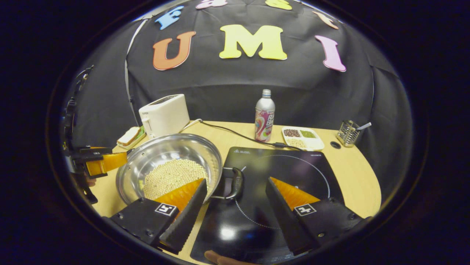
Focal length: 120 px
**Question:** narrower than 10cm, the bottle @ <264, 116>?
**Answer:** Yes

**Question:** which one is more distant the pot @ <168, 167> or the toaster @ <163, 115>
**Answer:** toaster

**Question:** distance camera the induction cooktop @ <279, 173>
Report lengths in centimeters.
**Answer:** 23.8

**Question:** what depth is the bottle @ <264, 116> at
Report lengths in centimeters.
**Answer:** 36.8

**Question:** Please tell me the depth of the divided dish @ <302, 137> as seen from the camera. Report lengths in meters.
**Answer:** 0.410

